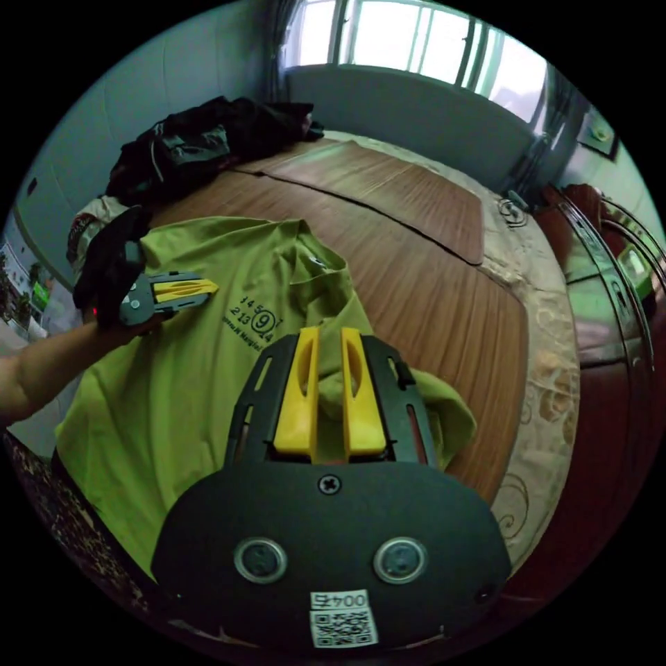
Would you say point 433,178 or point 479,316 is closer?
point 479,316

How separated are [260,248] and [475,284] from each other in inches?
18.68

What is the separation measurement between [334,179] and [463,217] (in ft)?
1.445

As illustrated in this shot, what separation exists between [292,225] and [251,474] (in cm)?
41.4

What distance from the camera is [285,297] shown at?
0.300 meters

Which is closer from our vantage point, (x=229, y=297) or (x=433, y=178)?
(x=229, y=297)

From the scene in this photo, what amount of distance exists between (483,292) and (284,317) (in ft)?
1.430

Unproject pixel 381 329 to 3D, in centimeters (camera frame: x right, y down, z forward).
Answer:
(7.7, -1.6, 30.4)

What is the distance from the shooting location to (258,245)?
1.113ft

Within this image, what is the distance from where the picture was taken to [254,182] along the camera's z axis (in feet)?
1.514

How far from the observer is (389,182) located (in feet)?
1.675

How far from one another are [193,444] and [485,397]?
1.554 feet

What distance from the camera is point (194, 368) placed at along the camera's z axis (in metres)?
0.248

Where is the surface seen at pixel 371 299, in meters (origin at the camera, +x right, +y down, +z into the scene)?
(0.065, -0.069, 0.325)

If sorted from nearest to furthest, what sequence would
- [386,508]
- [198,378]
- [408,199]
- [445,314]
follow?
[386,508] < [198,378] < [445,314] < [408,199]

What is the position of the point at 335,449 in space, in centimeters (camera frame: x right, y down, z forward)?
(0.3, 14.1, 22.8)

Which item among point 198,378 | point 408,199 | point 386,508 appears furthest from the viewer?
point 408,199

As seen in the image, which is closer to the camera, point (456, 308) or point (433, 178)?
point (456, 308)

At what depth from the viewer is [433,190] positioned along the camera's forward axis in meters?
0.534

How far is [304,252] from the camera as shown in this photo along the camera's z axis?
1.062ft

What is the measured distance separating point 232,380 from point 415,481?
0.263m

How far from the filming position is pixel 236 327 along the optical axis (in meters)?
0.277

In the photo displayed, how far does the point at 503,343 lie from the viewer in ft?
1.033
